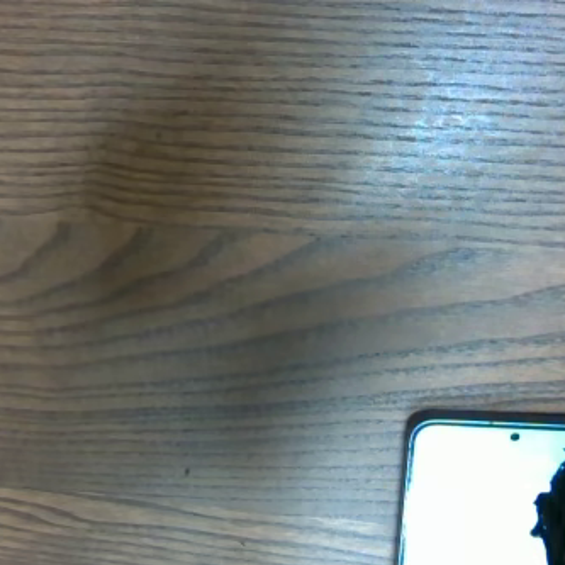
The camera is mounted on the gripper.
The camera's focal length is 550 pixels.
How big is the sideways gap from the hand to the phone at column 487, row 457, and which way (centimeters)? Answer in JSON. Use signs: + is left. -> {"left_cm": -9.3}
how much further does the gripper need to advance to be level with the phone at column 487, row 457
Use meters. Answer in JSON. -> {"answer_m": 0.094}
